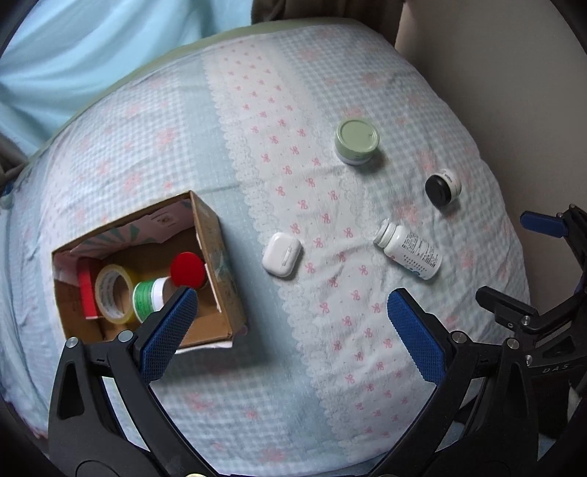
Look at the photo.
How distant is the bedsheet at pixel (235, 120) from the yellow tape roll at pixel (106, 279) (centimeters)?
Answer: 35.1 centimeters
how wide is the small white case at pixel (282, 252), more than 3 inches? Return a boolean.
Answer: False
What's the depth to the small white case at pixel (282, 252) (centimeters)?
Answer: 29.6 centimeters
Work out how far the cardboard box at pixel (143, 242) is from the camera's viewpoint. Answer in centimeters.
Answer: 29.5 centimeters
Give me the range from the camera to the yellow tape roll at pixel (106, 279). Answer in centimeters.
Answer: 26.7 centimeters
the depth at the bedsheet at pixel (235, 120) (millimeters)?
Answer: 357 millimeters
